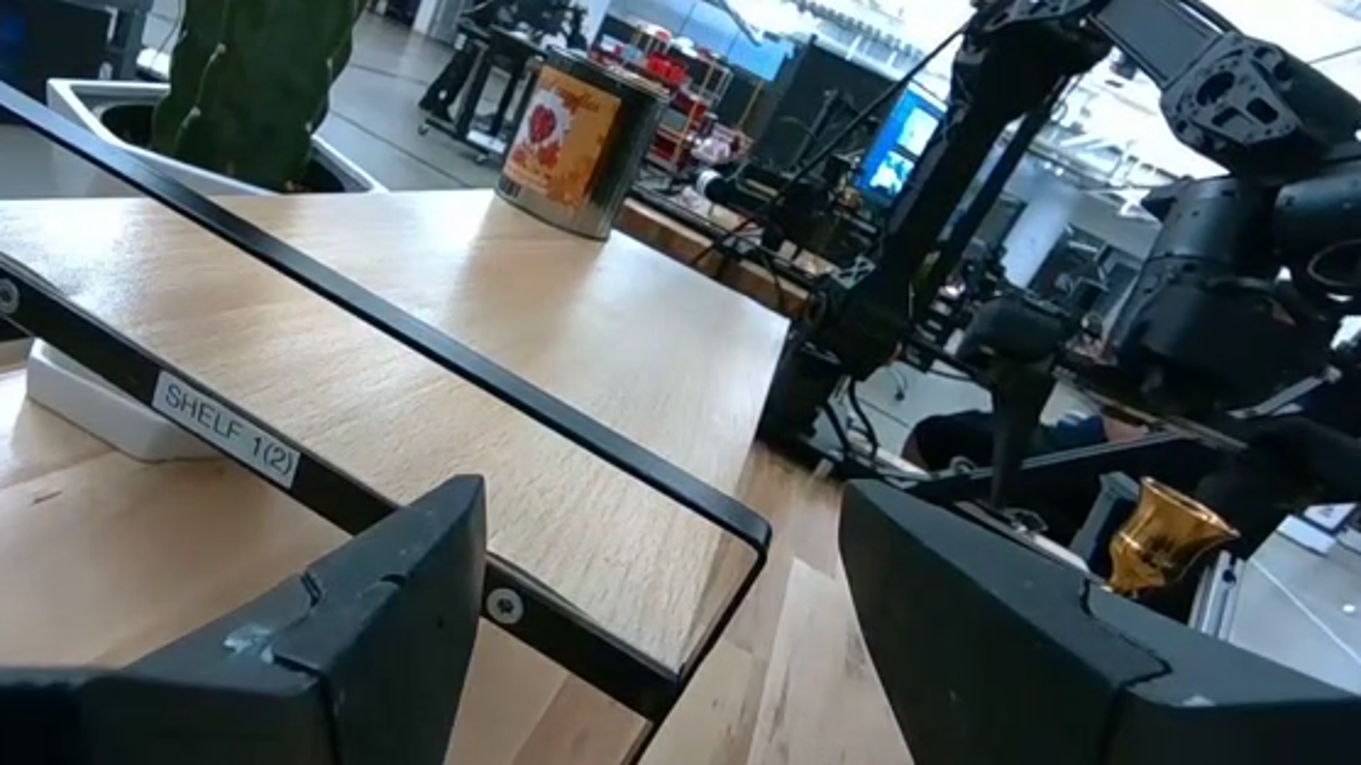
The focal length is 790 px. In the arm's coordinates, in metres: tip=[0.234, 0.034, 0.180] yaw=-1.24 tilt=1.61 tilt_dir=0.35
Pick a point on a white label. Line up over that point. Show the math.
White label: at (186, 406)
Going straight down, the gripper lands at: (552, 735)
Gap right in the image ≈ -0.087 m
Gap up in the image ≈ 0.060 m
Image right, in the arm's axes = (cos(yaw), sin(yaw)) = (cos(-1.24), sin(-1.24)) = (0.325, -0.946)
Image up, in the arm's axes = (-sin(yaw), cos(yaw)) = (0.946, 0.325)
Move = gap right · image right + gap up · image up = -0.087 · (0.325, -0.946) + 0.060 · (0.946, 0.325) = (0.028, 0.102) m
Goal = tip + move = (0.234, 0.034) + (0.028, 0.102) = (0.262, 0.136) m
Distance to move = √(0.028² + 0.102²) = 0.106 m
Lined up before the move (within 0.02 m)? 0.106 ≥ 0.02, so no
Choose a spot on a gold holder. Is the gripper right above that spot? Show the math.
Gold holder: at (1174, 529)
Going straight down, the gripper lands at: (552, 735)
Gap right in the image ≈ 0.322 m
Gap up in the image ≈ 0.269 m
Image right, in the arm's axes = (cos(yaw), sin(yaw)) = (cos(-1.24), sin(-1.24)) = (0.325, -0.946)
Image up, in the arm's axes = (-sin(yaw), cos(yaw)) = (0.946, 0.325)
Move = gap right · image right + gap up · image up = 0.322 · (0.325, -0.946) + 0.269 · (0.946, 0.325) = (0.359, -0.217) m
Goal = tip + move = (0.234, 0.034) + (0.359, -0.217) = (0.593, -0.183) m
Distance to move = √(0.359² + (-0.217)²) = 0.419 m
Lined up (within 0.02 m)? 0.419 ≥ 0.02, so no
